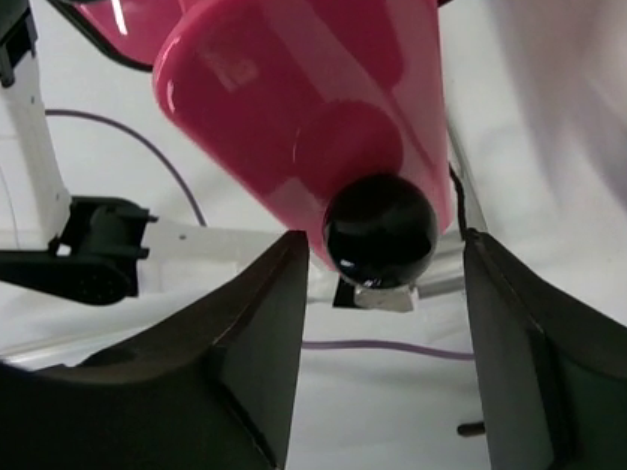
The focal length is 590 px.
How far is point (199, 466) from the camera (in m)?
0.064
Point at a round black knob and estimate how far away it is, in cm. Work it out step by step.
Pixel: (380, 226)
Edges: (372, 175), (388, 289)
Apparent size = sqrt((388 - 372)^2 + (289 - 175)^2) = 115 px
Physical size ≈ 3.0 cm
Distance from the camera = focal length * physical size / apparent size = 590 * 3.0 / 115 = 15.4 cm
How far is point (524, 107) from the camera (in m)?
0.258
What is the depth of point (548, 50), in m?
0.197
